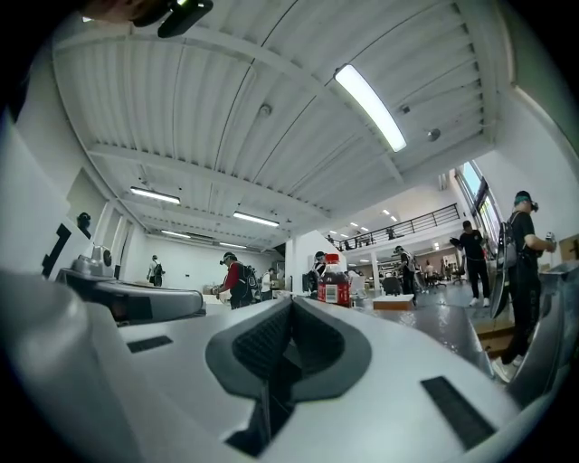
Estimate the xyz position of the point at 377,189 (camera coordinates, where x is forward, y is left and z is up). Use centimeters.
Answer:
(241.6, -171.5, 84.4)

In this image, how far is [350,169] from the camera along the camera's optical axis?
2079mm

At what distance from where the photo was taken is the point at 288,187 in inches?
100.99

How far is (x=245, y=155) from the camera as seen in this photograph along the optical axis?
5.941 ft

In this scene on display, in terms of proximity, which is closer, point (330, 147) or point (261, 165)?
point (330, 147)

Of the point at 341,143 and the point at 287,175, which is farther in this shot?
the point at 287,175

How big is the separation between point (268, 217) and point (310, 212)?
125.8 centimetres

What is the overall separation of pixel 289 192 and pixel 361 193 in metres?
1.52

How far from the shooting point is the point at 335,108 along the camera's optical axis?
116.5 cm

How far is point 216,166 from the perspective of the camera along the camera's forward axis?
196.5cm

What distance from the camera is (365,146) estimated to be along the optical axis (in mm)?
1632

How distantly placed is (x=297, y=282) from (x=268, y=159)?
3556mm

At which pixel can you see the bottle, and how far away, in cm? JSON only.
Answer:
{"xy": [334, 281], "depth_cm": 23.3}

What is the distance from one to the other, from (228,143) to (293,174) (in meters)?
1.12

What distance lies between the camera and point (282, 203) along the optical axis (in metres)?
2.88

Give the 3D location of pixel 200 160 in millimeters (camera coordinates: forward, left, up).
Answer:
(1792, 1455, 1130)

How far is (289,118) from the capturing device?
1.32m

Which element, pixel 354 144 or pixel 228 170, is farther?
pixel 228 170
